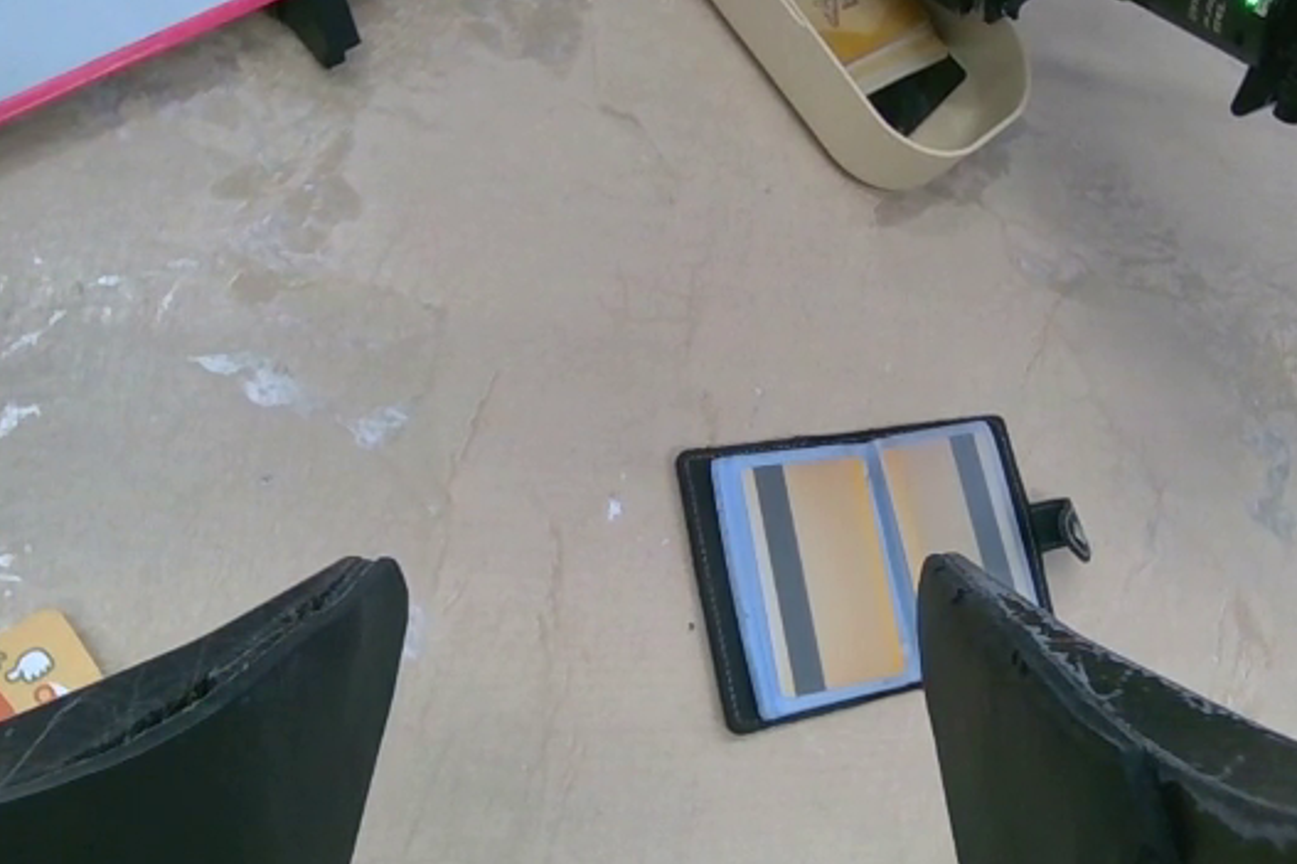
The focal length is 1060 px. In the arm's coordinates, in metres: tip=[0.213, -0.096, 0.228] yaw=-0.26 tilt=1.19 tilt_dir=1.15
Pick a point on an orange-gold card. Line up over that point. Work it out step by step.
Orange-gold card: at (33, 663)
Where the gripper would land: (426, 684)
Error right in the picture ≈ -0.110 m
Error up in the picture ≈ 0.001 m
Picture right, in the arm's axes = (cos(yaw), sin(yaw)) = (cos(-0.26), sin(-0.26)) = (0.966, -0.257)
Picture up, in the arm's axes = (-sin(yaw), cos(yaw)) = (0.257, 0.966)
Move = error right * picture right + error up * picture up = -0.110 * (0.966, -0.257) + 0.001 * (0.257, 0.966) = (-0.106, 0.029) m
Goal = tip + move = (0.213, -0.096) + (-0.106, 0.029) = (0.107, -0.067) m
Distance to move = sqrt((-0.106)^2 + 0.029^2) = 0.110 m
Lined up before moving (within 0.02 m)? 0.110 >= 0.02, so no
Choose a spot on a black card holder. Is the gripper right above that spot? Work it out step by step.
Black card holder: at (1047, 520)
Where the gripper would land: (426, 684)
Error right in the picture ≈ 0.251 m
Error up in the picture ≈ 0.075 m
Picture right, in the arm's axes = (cos(yaw), sin(yaw)) = (cos(-0.26), sin(-0.26)) = (0.966, -0.257)
Picture up, in the arm's axes = (-sin(yaw), cos(yaw)) = (0.257, 0.966)
Move = error right * picture right + error up * picture up = 0.251 * (0.966, -0.257) + 0.075 * (0.257, 0.966) = (0.262, 0.008) m
Goal = tip + move = (0.213, -0.096) + (0.262, 0.008) = (0.475, -0.088) m
Distance to move = sqrt(0.262^2 + 0.008^2) = 0.262 m
Lined up (within 0.02 m)? 0.262 >= 0.02, so no
